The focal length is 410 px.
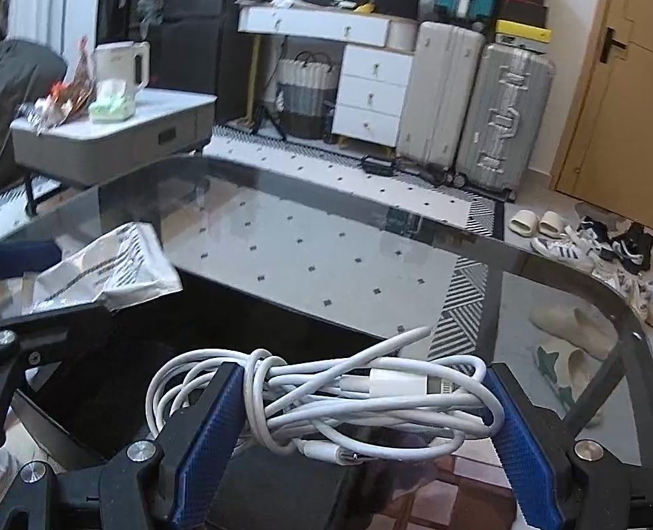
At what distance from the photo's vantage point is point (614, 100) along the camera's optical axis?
1.72m

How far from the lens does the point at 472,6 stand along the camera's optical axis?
4.937 feet

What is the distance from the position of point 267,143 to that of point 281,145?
0.273 ft

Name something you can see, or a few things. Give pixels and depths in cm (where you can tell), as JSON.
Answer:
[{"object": "coiled white cable", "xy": [346, 397]}, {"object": "pouch", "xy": [107, 268], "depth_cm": 15.9}, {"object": "black box", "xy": [279, 499]}]

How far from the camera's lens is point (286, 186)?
544 millimetres

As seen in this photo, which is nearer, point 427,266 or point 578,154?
point 427,266

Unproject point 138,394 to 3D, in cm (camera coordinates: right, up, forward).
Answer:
(-11.8, -7.9, 22.4)

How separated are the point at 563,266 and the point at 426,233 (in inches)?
7.17

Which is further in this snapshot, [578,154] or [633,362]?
[578,154]

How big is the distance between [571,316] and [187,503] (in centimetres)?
42.0

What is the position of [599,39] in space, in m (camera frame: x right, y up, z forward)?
(1.460, 1.263, 1.602)

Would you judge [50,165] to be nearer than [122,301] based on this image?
No

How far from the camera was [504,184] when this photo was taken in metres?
1.80

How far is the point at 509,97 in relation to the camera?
5.203 feet

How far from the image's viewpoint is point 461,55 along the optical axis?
159.5 centimetres

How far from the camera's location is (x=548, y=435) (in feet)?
0.24

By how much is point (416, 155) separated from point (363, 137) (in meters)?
0.29

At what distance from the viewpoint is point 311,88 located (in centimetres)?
202.5
